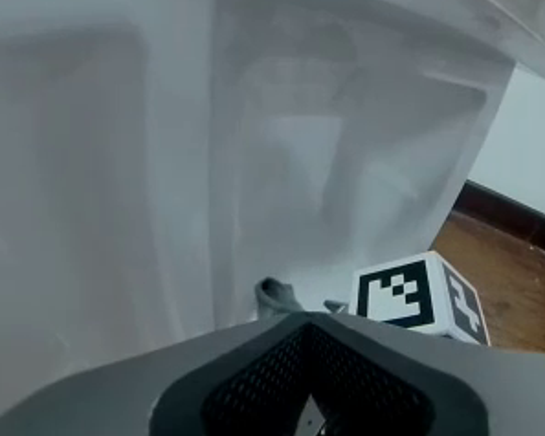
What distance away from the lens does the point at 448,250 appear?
22.41 inches

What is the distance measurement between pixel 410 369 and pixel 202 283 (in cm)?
12.4

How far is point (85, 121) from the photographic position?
0.244 feet

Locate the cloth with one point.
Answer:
(276, 295)

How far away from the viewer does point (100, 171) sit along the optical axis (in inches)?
3.43

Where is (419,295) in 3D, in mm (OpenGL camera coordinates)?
(90, -52, -158)

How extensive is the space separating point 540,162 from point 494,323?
431 millimetres

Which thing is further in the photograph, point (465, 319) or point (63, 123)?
point (465, 319)

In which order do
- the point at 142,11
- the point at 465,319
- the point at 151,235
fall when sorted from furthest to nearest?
the point at 465,319
the point at 151,235
the point at 142,11

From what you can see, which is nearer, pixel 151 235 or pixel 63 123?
pixel 63 123

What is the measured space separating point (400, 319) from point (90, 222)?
0.546 ft

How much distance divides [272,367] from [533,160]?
2.615 feet

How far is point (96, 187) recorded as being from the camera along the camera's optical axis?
0.293 ft

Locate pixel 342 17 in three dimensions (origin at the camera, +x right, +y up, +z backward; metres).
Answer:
(0.030, 0.092, -0.104)

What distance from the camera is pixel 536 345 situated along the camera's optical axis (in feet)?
1.23

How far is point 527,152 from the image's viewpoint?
0.51 meters

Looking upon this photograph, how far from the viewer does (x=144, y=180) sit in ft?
0.33

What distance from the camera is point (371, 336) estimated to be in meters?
0.09
